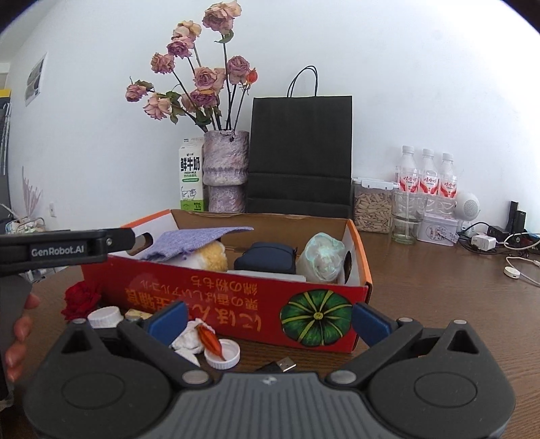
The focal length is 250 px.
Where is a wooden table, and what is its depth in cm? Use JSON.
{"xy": [438, 287], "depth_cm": 30.9}
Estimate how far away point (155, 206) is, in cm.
85.7
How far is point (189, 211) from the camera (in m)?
0.442
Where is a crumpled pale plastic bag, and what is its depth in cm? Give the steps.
Location: (322, 258)
Edges: (303, 250), (342, 270)
Apparent span = sqrt((342 - 303)^2 + (270 - 250)^2) = 44 px
Actual span: about 5.5 cm
Depth = focal length * actual span / apparent span = 250 * 5.5 / 44 = 31.2 cm
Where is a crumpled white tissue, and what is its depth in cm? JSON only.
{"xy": [189, 341], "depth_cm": 19.6}
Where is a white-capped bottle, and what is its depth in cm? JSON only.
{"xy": [104, 315], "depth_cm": 20.2}
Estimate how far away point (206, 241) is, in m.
0.281
